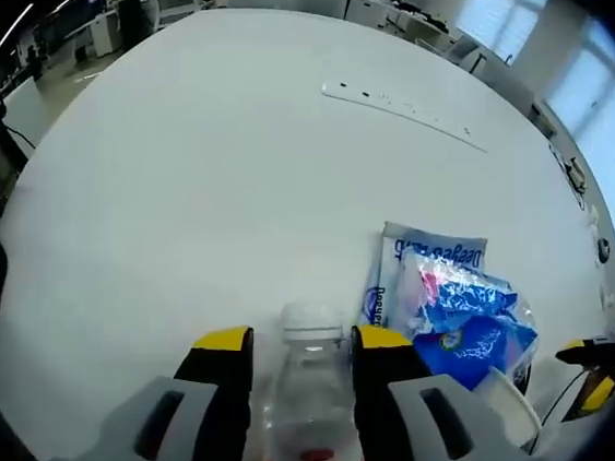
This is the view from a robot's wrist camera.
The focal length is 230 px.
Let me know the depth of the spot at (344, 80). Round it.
Around 11 in.
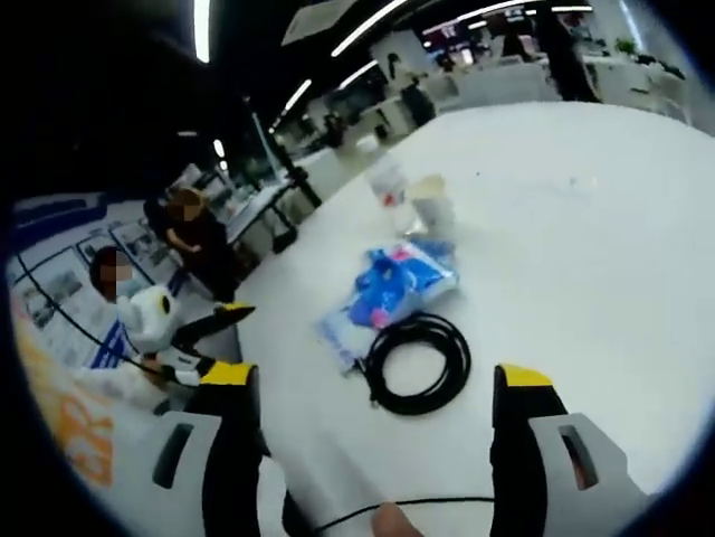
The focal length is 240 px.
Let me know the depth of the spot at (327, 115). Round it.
Around 170 in.
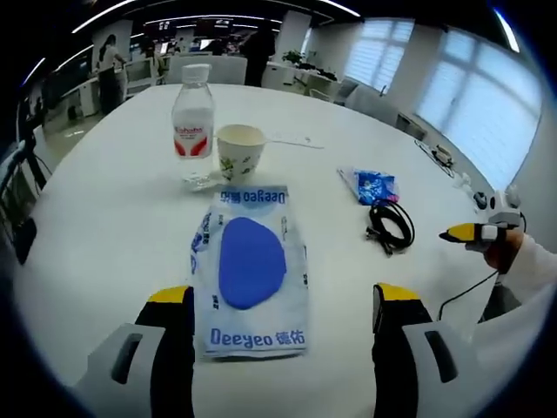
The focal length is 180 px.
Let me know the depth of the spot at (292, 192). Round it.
Around 12 in.
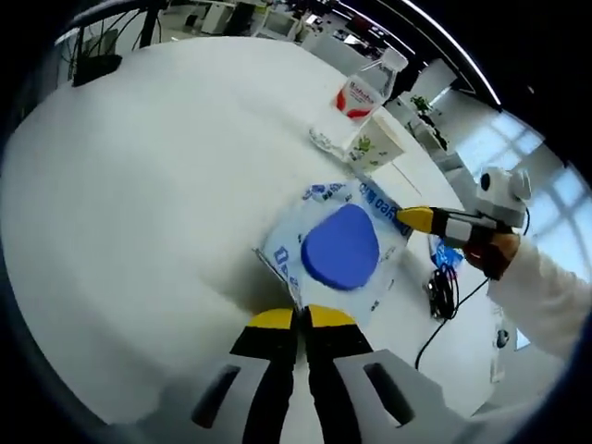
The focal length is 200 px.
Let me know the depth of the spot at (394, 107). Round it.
Around 95 in.
